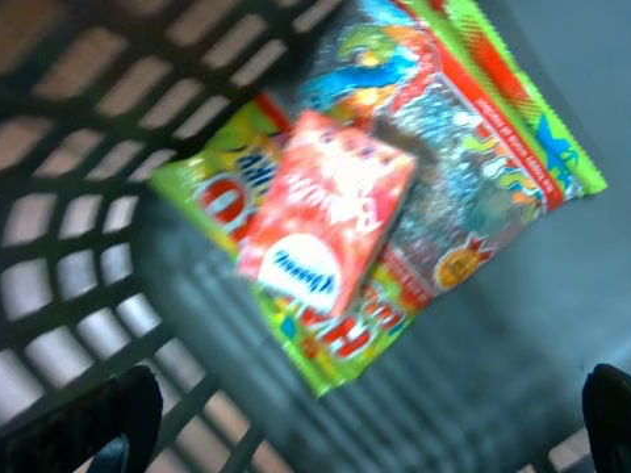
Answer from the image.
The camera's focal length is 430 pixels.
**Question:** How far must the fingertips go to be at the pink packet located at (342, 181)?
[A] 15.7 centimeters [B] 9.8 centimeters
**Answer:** [B]

